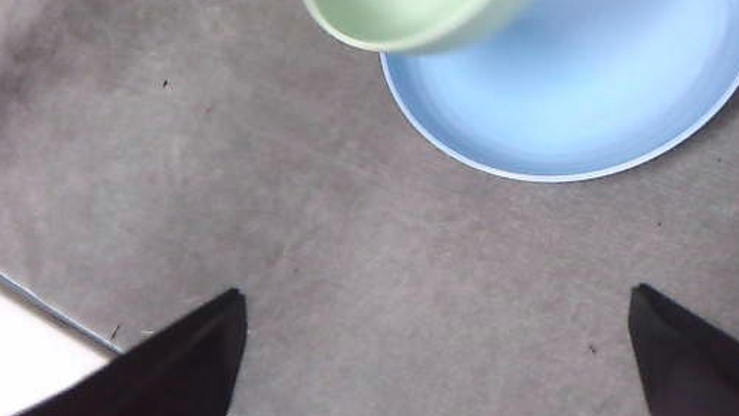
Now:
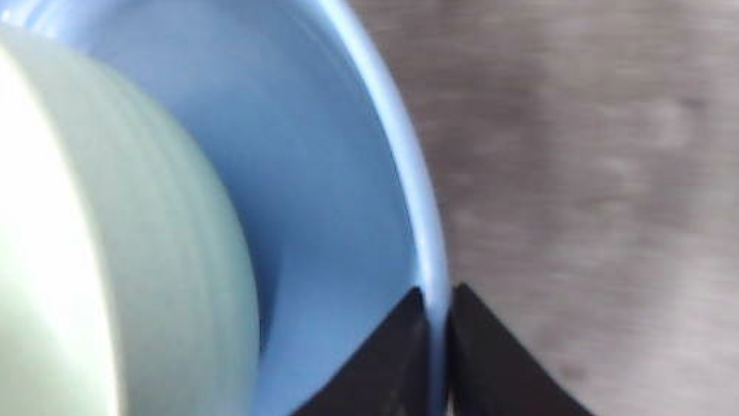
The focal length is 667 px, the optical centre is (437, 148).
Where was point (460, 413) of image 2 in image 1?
on the gripper
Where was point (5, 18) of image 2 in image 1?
out of view
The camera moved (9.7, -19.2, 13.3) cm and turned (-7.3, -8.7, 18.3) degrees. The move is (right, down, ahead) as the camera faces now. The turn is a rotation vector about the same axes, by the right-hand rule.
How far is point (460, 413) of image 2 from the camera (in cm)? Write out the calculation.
Match in image 1: it moves with the camera, so can't triangulate
Depth by eye ≈ 10.8 cm
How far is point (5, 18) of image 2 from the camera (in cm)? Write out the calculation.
Match in image 1: out of view, so can't triangulate
Depth by eye ≈ 17.0 cm
